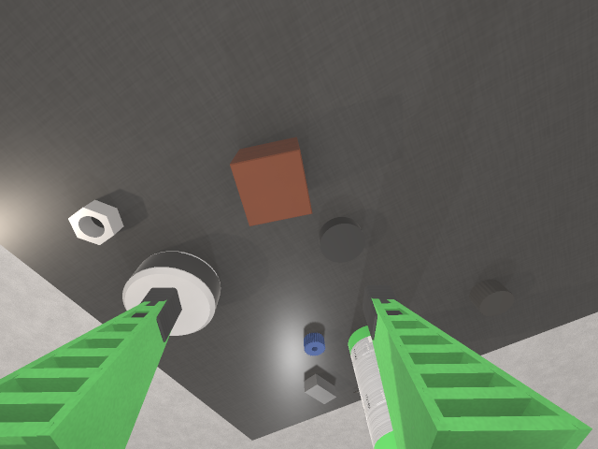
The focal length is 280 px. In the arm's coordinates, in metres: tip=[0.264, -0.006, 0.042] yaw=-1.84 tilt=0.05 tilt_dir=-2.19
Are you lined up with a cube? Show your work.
Cube: at (271, 181)
Spot straight below the gripper: (277, 194)
Gap right in the image ≈ -0.004 m
Gap up in the image ≈ 0.009 m
Image right, in the arm's axes = (cos(yaw), sin(yaw)) = (cos(-1.84), sin(-1.84)) = (-0.266, -0.964)
Image up, in the arm's axes = (-sin(yaw), cos(yaw)) = (0.964, -0.266)
Move = gap right × image right + gap up × image up = -0.004 × (-0.266, -0.964) + 0.009 × (0.964, -0.266) = (0.010, 0.001) m
Goal = tip + move = (0.264, -0.006) + (0.010, 0.001) = (0.274, -0.005) m
Distance to move = √(0.010² + 0.001²) = 0.010 m
Lined up (within 0.02 m)? 0.010 < 0.02, so yes
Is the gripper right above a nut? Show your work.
Nut: at (91, 228)
Spot straight below the gripper: (277, 194)
Gap right in the image ≈ -0.171 m
Gap up in the image ≈ -0.044 m
Image right, in the arm's axes = (cos(yaw), sin(yaw)) = (cos(-1.84), sin(-1.84)) = (-0.266, -0.964)
Image up, in the arm's axes = (-sin(yaw), cos(yaw)) = (0.964, -0.266)
Move = gap right × image right + gap up × image up = -0.171 × (-0.266, -0.964) + (-0.044) × (0.964, -0.266) = (0.003, 0.177) m
Goal = tip + move = (0.264, -0.006) + (0.003, 0.177) = (0.267, 0.171) m
Distance to move = √(0.003² + 0.177²) = 0.177 m
Lined up (within 0.02 m)? 0.177 ≥ 0.02, so no
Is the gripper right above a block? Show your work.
Block: at (320, 388)
Spot straight below the gripper: (277, 194)
Gap right in the image ≈ 0.041 m
Gap up in the image ≈ -0.285 m
Image right, in the arm's axes = (cos(yaw), sin(yaw)) = (cos(-1.84), sin(-1.84)) = (-0.266, -0.964)
Image up, in the arm's axes = (-sin(yaw), cos(yaw)) = (0.964, -0.266)
Move = gap right × image right + gap up × image up = 0.041 × (-0.266, -0.964) + (-0.285) × (0.964, -0.266) = (-0.286, 0.036) m
Goal = tip + move = (0.264, -0.006) + (-0.286, 0.036) = (-0.022, 0.030) m
Distance to move = √((-0.286)² + 0.036²) = 0.288 m
Lined up (within 0.02 m)? 0.288 ≥ 0.02, so no
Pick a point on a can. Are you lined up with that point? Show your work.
Can: at (188, 282)
Spot straight below the gripper: (277, 194)
Gap right in the image ≈ -0.085 m
Gap up in the image ≈ -0.087 m
Image right, in the arm's axes = (cos(yaw), sin(yaw)) = (cos(-1.84), sin(-1.84)) = (-0.266, -0.964)
Image up, in the arm's axes = (-sin(yaw), cos(yaw)) = (0.964, -0.266)
Move = gap right × image right + gap up × image up = -0.085 × (-0.266, -0.964) + (-0.087) × (0.964, -0.266) = (-0.061, 0.105) m
Goal = tip + move = (0.264, -0.006) + (-0.061, 0.105) = (0.203, 0.099) m
Distance to move = √((-0.061)² + 0.105²) = 0.121 m
Lined up (within 0.02 m)? 0.121 ≥ 0.02, so no
